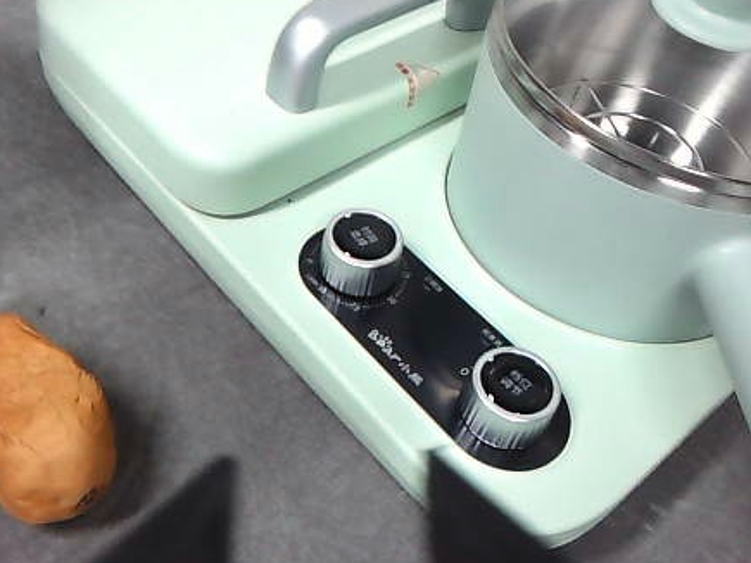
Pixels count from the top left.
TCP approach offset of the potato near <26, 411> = 14.7 centimetres
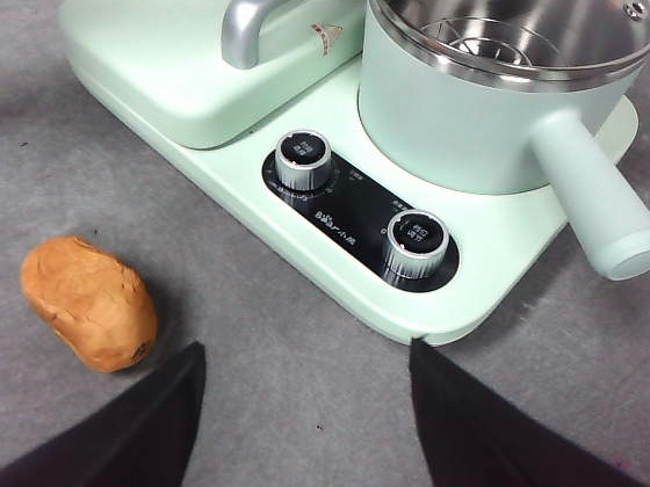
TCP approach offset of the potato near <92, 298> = 14.6 centimetres
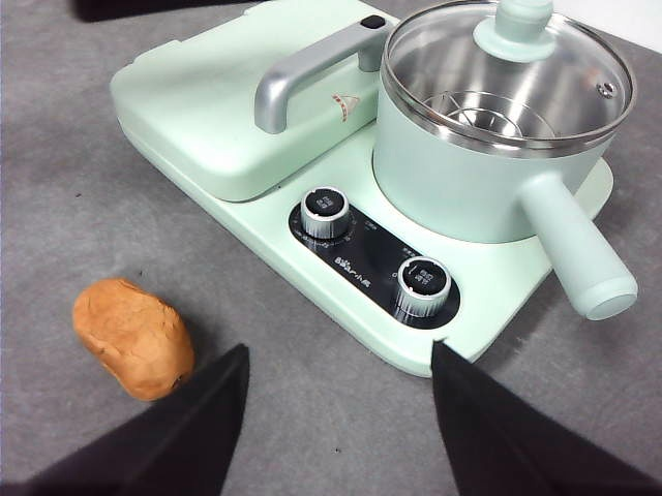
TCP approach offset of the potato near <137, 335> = 14.0 centimetres
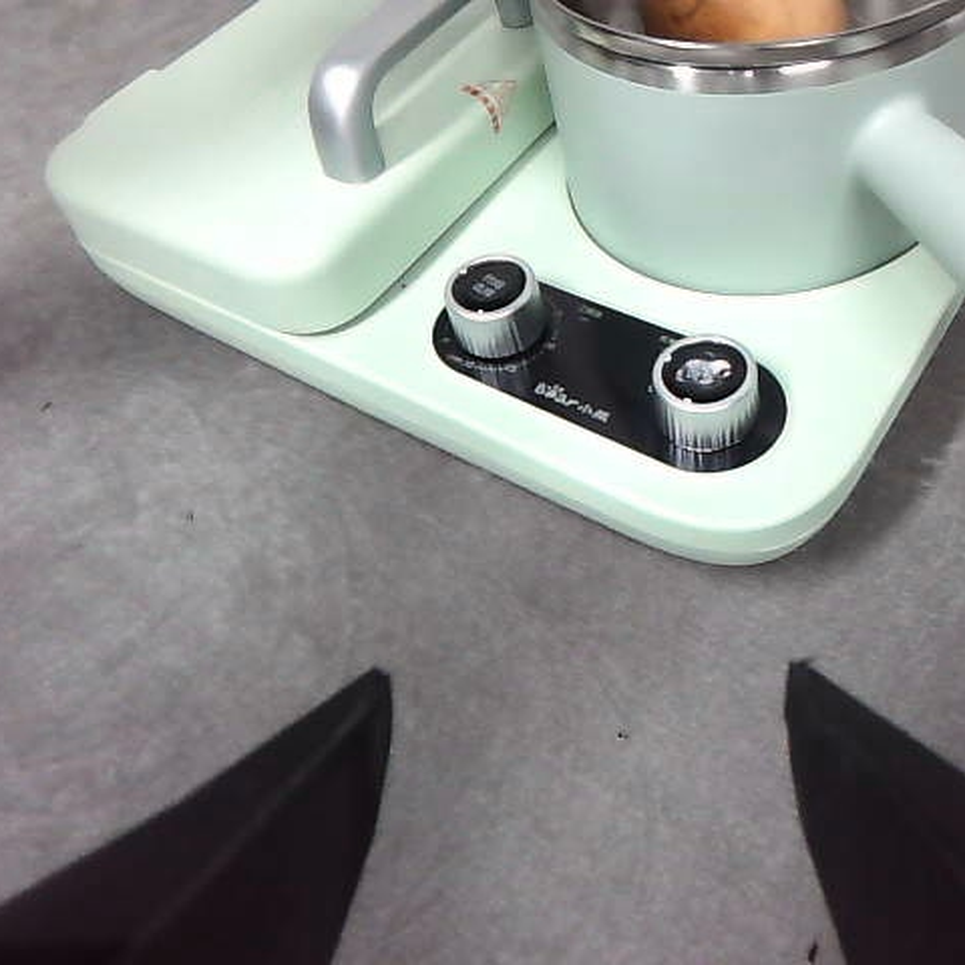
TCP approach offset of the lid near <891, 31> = 17.1 centimetres
